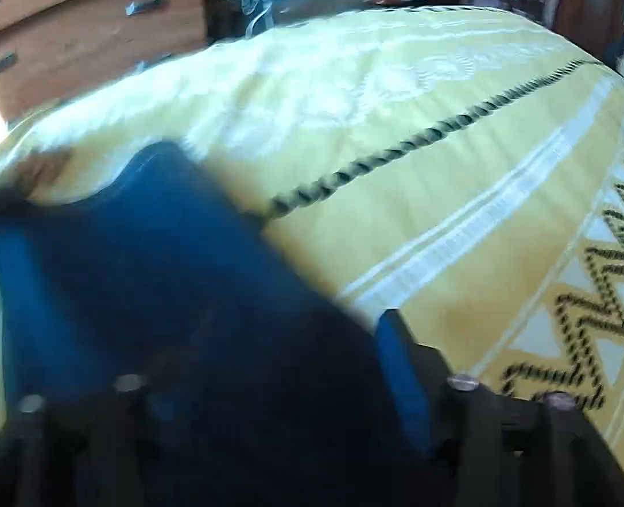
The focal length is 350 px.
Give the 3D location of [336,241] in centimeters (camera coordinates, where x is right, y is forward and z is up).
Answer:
(1.3, 18.6, 0.6)

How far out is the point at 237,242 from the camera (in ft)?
0.577

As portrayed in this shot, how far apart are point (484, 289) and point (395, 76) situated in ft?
0.798

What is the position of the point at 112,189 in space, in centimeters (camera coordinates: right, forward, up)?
(-12.4, 19.2, 3.8)

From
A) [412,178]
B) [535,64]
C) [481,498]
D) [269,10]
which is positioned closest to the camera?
[481,498]

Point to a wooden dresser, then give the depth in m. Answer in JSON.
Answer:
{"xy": [70, 2], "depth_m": 0.590}

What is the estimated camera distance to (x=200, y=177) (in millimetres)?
202

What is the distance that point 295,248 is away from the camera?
0.182 meters

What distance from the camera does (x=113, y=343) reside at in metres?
0.132

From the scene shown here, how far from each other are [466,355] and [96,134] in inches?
11.74

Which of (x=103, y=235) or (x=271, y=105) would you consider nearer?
(x=103, y=235)

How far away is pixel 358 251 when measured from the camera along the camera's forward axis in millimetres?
184

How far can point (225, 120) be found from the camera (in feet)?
0.823

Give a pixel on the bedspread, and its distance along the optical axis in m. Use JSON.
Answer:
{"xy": [472, 186], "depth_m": 0.225}

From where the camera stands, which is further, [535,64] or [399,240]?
[535,64]

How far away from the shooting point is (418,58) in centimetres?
35.9

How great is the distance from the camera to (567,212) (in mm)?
220

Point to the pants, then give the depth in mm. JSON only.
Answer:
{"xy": [116, 266], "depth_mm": 155}

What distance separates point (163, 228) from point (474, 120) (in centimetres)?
27.4

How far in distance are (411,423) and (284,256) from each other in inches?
4.63
